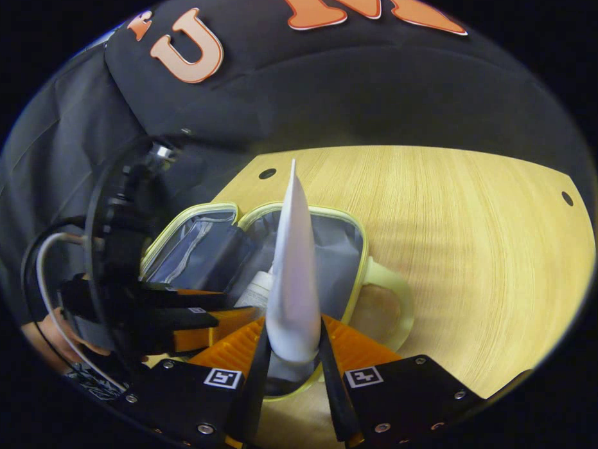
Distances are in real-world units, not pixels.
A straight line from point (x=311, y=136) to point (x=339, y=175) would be 0.176 m long.
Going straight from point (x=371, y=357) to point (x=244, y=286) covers 0.258 m.
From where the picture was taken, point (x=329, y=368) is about 0.076 m away.
